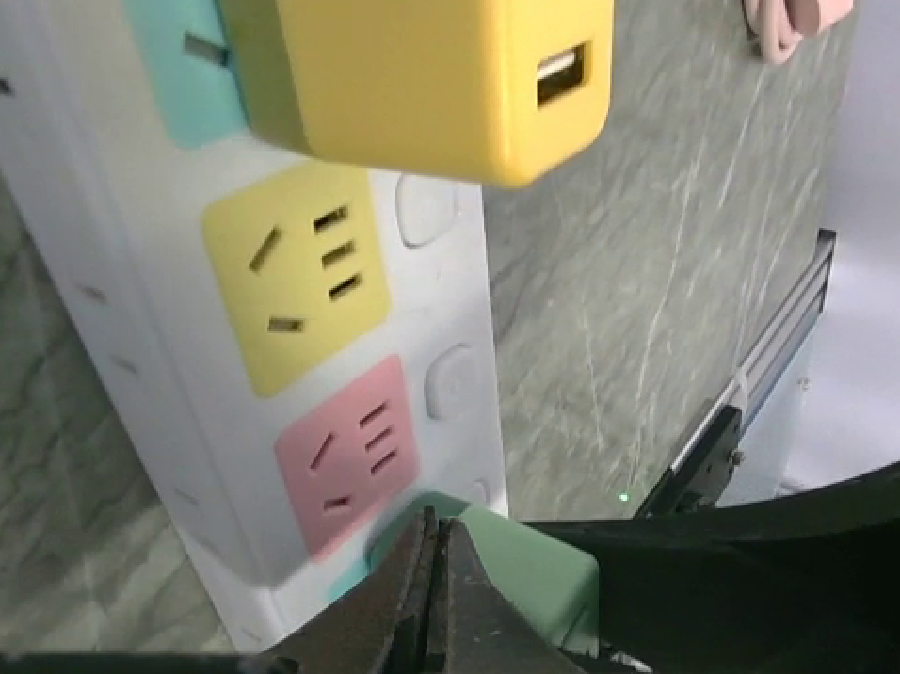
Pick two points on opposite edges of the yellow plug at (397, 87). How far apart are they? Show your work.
Real span ≈ 4.9 cm
Opposite edges: (241, 87), (609, 87)
Apparent span = 609 - 241 = 368 px
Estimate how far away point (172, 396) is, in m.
0.115
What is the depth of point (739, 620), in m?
0.150
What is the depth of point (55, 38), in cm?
8.4
